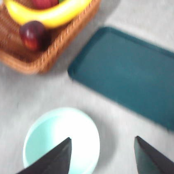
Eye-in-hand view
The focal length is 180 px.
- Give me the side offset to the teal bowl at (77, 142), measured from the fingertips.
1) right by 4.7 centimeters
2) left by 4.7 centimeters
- 2
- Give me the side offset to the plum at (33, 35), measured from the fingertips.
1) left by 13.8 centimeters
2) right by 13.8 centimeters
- 1
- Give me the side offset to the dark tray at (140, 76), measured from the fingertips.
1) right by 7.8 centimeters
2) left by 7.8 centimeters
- 1
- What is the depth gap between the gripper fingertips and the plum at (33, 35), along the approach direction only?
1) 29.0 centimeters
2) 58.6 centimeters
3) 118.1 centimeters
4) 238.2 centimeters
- 1
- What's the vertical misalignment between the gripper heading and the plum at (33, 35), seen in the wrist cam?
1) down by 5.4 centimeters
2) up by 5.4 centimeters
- 2
